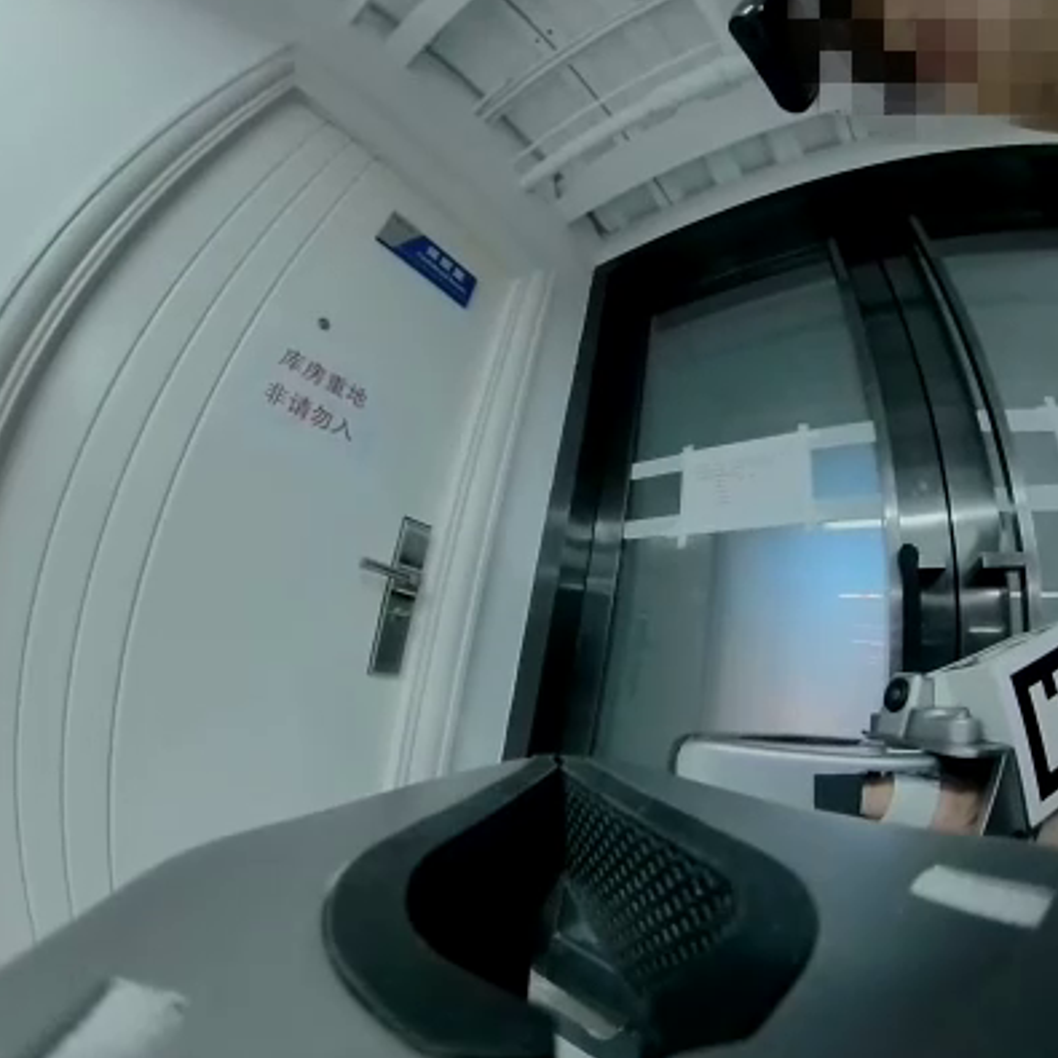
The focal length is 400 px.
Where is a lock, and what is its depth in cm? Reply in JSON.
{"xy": [397, 595], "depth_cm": 80.7}
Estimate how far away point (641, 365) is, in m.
1.29
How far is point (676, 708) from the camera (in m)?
0.89
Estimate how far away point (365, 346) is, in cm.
75.3
